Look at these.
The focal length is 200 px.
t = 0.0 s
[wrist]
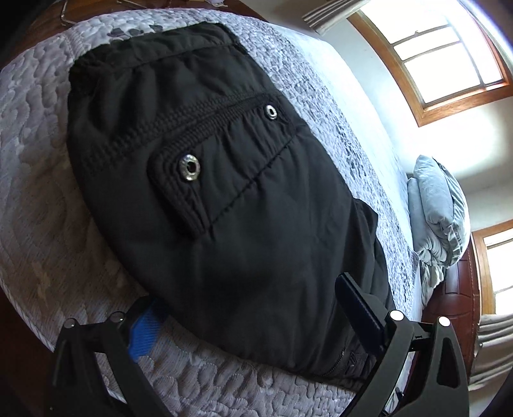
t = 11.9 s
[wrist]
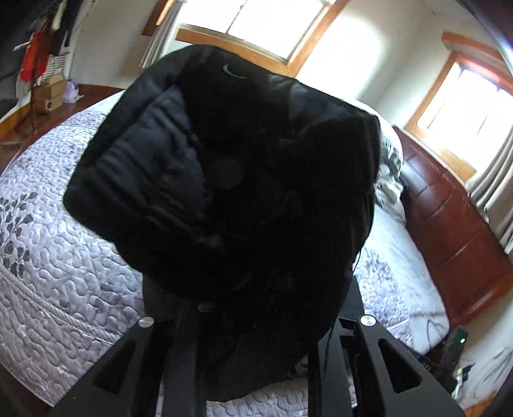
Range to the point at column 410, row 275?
26.5 in
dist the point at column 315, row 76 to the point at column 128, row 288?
90.6 in
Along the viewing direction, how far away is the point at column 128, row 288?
8.9 in
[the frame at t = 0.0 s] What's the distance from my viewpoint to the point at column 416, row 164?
44.7 in
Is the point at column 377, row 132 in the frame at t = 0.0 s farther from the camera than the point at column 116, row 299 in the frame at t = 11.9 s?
yes
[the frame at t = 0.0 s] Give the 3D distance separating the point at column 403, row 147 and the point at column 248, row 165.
87.7 in
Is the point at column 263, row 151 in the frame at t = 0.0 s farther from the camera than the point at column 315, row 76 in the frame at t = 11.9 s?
no
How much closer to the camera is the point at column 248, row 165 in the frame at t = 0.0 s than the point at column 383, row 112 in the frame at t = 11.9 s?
61.5 in
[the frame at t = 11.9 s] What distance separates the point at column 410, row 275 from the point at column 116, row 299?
40.8 in
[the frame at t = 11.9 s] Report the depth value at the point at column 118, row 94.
25.5 in
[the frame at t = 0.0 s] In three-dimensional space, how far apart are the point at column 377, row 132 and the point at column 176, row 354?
49.7 in
